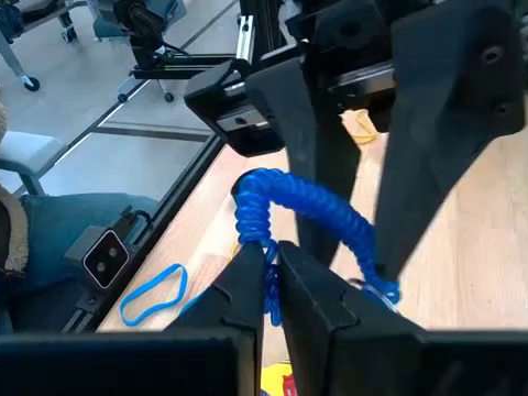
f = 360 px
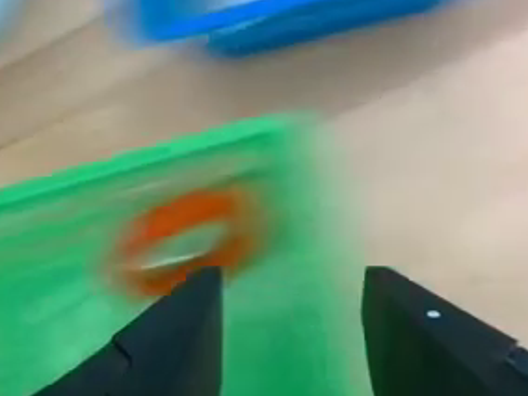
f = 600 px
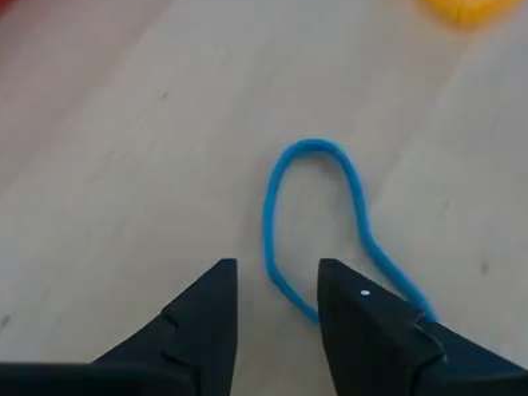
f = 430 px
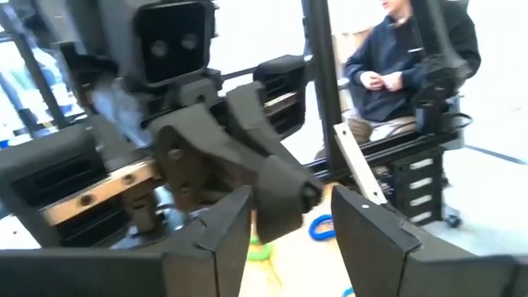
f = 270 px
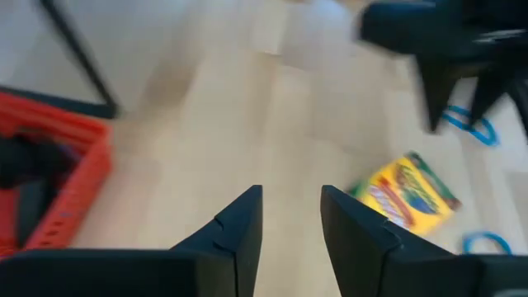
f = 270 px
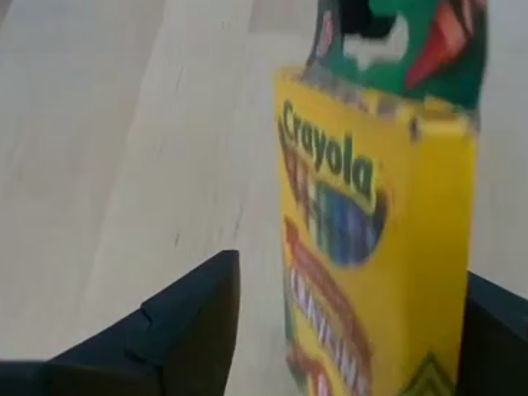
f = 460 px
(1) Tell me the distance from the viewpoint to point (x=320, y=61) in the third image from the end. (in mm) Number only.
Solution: 437
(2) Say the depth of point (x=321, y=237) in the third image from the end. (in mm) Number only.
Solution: 381
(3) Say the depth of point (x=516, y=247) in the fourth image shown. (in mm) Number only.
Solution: 1189
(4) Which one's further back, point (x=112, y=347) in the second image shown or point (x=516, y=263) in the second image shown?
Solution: point (x=516, y=263) in the second image shown
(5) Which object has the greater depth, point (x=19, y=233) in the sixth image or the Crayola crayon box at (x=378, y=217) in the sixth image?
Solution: point (x=19, y=233) in the sixth image
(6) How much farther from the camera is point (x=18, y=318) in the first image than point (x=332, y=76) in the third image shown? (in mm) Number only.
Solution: 495
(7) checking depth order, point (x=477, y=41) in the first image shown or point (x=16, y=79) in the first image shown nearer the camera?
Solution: point (x=477, y=41) in the first image shown
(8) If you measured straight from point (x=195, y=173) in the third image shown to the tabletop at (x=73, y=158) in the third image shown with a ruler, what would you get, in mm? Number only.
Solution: 38
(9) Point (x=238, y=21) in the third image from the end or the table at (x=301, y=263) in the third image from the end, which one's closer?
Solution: table at (x=301, y=263) in the third image from the end
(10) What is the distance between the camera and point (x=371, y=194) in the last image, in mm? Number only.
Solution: 73
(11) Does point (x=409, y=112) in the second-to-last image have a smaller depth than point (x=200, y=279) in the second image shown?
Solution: nope
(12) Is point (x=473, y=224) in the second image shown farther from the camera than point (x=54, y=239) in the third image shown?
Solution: yep
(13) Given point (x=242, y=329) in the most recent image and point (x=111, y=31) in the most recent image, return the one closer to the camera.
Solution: point (x=242, y=329) in the most recent image
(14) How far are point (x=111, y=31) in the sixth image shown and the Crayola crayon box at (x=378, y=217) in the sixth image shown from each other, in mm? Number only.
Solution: 212
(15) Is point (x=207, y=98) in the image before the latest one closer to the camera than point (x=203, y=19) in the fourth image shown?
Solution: nope
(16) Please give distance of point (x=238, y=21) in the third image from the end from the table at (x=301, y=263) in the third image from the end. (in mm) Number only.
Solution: 2017
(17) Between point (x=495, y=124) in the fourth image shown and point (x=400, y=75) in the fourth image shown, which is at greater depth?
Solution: point (x=495, y=124) in the fourth image shown
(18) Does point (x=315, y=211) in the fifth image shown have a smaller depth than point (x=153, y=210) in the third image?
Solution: nope
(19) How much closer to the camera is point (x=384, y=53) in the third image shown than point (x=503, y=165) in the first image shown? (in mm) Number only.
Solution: 253
